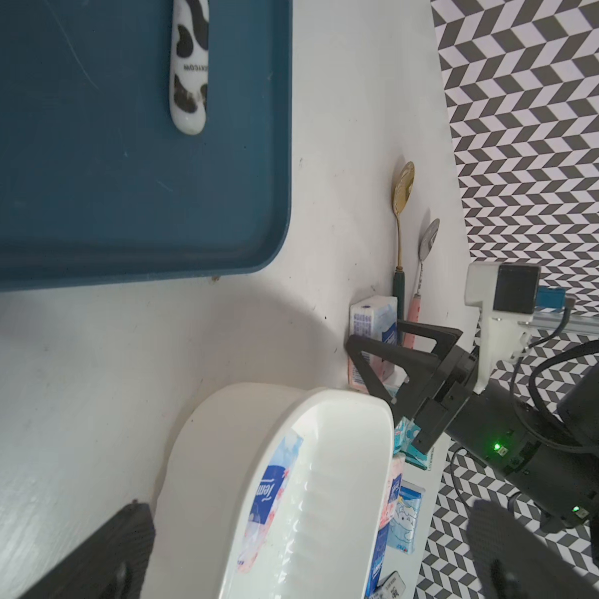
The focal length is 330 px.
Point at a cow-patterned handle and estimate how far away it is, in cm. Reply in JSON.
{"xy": [189, 68], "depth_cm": 13.8}
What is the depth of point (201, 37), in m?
0.139
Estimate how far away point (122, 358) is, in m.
0.150
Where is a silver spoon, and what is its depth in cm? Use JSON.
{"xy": [427, 241], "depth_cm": 43.8}
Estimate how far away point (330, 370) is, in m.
0.302
